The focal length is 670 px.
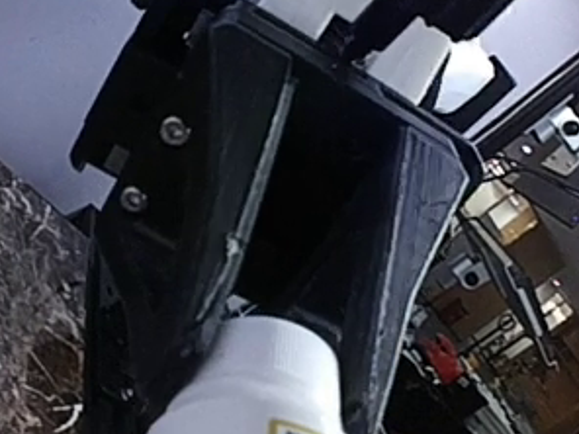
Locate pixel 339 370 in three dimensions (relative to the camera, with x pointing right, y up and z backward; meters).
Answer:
(0.009, -0.027, -0.118)

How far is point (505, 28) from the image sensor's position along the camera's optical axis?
834mm

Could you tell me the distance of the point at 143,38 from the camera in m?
0.16

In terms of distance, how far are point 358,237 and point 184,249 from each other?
46 mm

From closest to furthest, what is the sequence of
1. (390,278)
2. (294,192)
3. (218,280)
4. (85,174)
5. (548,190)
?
(218,280) → (390,278) → (294,192) → (85,174) → (548,190)

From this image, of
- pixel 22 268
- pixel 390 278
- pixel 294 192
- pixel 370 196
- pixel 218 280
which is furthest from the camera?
pixel 22 268

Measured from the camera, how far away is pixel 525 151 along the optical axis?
93.5 centimetres

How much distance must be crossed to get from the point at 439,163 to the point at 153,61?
0.247ft

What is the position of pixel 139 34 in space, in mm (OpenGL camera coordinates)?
(-37, 46, -162)

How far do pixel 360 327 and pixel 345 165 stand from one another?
0.06 meters

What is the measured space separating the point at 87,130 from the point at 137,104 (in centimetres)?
1.7

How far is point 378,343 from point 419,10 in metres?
0.07

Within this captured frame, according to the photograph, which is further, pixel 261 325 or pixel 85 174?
pixel 85 174

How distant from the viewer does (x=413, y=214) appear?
143 mm

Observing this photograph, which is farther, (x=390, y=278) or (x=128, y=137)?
(x=128, y=137)

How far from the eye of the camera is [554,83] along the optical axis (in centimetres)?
88.6

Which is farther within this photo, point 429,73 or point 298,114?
point 429,73

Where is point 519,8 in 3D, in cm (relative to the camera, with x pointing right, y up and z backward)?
(30.7, 26.9, -82.3)

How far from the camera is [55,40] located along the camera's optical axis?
0.71 metres

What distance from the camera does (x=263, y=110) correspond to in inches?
5.24

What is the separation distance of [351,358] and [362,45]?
0.08 meters

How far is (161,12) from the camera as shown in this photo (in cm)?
15.9

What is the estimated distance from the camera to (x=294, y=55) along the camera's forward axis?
15.0 cm
